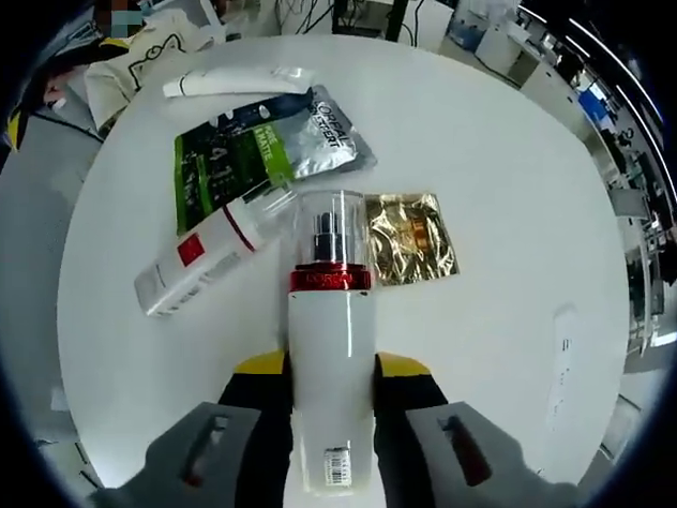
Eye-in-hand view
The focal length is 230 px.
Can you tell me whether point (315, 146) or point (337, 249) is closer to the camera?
Point (337, 249)

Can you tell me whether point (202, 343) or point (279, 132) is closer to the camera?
Point (202, 343)

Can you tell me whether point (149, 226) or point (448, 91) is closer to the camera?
Point (149, 226)

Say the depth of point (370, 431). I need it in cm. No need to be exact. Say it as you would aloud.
Eight centimetres

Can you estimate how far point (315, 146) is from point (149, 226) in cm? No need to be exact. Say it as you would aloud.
Fifteen centimetres

